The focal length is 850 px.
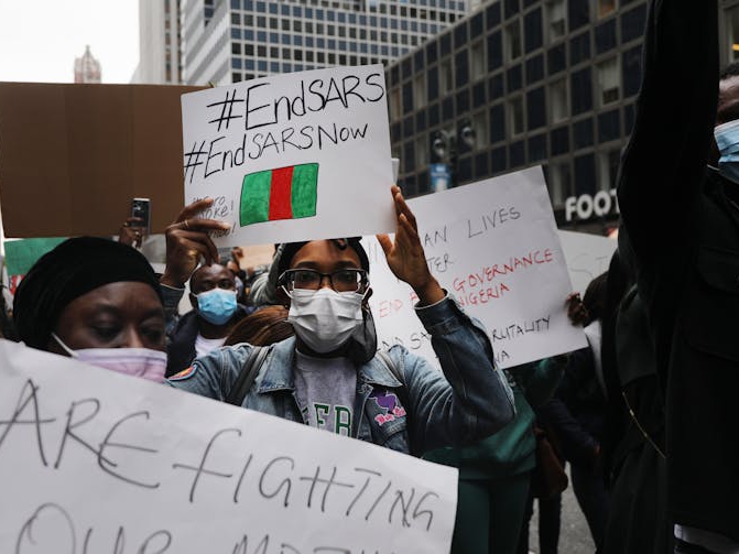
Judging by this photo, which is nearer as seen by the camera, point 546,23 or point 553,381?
point 553,381

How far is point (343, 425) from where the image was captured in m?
2.32

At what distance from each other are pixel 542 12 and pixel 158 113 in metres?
40.0

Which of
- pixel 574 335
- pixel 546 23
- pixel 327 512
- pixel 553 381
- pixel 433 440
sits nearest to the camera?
pixel 327 512

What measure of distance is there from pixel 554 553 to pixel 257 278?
2690 mm

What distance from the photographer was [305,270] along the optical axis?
247cm

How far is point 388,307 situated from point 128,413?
7.18 feet

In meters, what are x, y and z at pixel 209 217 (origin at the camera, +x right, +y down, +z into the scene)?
(-0.45, -0.17, 2.42)

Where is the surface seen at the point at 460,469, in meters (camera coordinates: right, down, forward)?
(0.38, 0.80, 3.55)

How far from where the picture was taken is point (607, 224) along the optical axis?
115ft

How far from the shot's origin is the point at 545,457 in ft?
15.3

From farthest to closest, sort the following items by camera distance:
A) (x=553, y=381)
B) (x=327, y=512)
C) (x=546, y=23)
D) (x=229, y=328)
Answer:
(x=546, y=23), (x=229, y=328), (x=553, y=381), (x=327, y=512)

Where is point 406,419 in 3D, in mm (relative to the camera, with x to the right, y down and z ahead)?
(106, 403, 2420)

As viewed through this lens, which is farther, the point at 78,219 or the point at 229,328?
the point at 229,328

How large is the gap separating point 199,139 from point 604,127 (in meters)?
35.3

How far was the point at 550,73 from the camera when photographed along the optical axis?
39695mm

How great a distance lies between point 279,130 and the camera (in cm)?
244

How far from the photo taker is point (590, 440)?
175 inches

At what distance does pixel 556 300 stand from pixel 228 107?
1.58 m

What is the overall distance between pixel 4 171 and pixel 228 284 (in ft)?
9.11

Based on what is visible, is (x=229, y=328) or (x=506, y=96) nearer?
(x=229, y=328)

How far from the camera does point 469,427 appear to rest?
2314 mm

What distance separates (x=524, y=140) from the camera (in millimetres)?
41347
